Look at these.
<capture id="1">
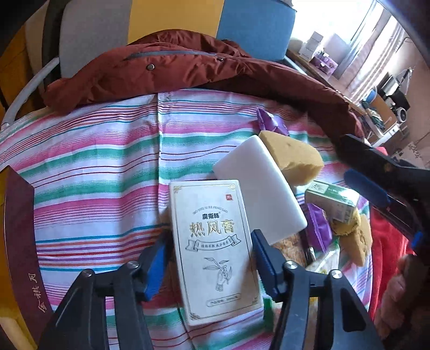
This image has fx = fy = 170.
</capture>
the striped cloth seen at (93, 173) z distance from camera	15 cm
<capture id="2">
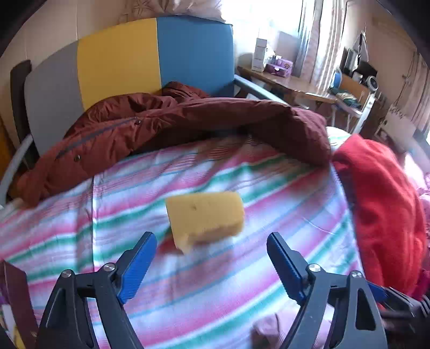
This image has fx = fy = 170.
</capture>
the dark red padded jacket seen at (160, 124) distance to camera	25 cm
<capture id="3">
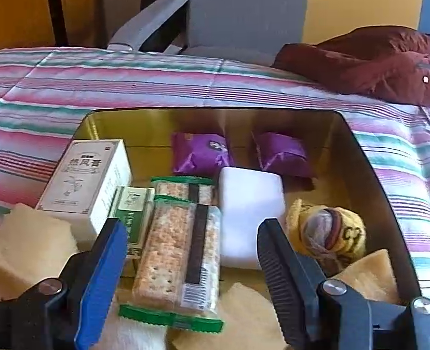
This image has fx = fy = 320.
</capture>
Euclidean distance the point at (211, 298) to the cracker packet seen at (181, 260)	3 cm
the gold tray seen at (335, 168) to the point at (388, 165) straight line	8 cm
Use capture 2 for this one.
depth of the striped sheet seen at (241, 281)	16 cm
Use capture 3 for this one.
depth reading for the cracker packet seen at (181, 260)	19 cm
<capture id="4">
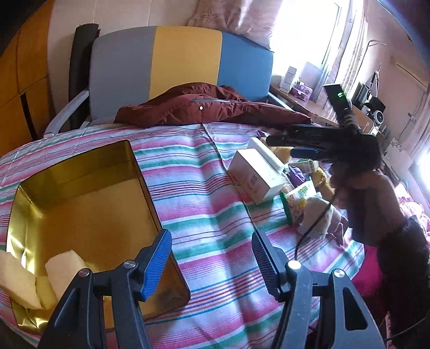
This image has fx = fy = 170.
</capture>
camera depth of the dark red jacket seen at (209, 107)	41 cm
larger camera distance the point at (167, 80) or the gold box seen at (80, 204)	The point at (167, 80)
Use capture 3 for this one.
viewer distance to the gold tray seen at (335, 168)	32 cm
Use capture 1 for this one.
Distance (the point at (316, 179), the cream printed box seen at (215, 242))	22 cm
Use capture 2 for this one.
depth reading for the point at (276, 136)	29 cm
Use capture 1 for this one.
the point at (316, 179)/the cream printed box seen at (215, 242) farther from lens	The point at (316, 179)
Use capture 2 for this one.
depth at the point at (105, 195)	21 cm
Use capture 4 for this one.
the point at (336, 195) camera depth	17 cm
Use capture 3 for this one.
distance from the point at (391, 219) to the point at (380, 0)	85 cm
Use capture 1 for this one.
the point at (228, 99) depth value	25 cm
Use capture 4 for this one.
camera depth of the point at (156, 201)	25 cm
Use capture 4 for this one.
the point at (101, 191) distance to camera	24 cm
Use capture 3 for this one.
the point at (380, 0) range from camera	76 cm
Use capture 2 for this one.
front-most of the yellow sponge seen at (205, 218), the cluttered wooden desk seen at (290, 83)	The yellow sponge
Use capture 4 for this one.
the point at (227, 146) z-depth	38 cm
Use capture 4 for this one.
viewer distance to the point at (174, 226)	23 cm
